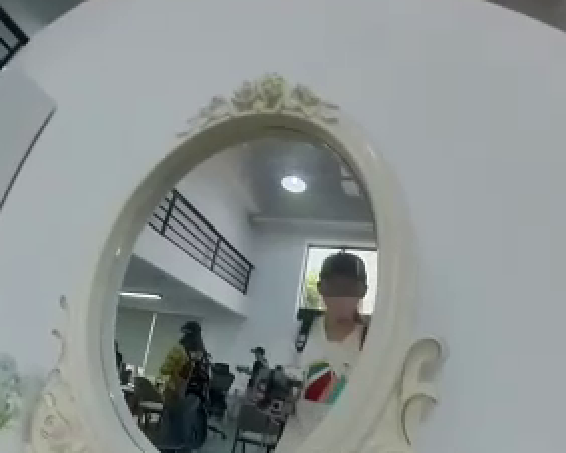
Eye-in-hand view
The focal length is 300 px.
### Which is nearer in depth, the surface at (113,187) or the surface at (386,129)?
the surface at (386,129)

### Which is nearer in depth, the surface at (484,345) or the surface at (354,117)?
the surface at (484,345)

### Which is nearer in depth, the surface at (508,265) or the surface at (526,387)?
the surface at (526,387)

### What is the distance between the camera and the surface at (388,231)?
around 0.373 metres

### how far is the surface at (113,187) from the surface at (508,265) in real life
around 0.698 metres

